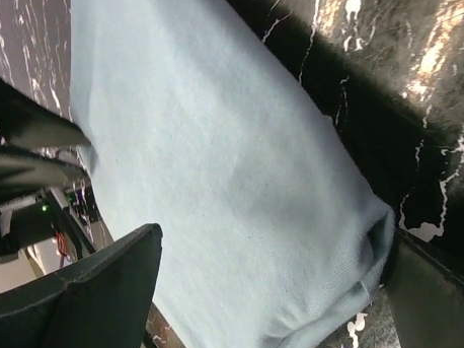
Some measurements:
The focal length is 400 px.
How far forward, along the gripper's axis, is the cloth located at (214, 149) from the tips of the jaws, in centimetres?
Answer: 4.5 cm
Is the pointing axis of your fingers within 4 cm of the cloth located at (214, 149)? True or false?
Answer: true
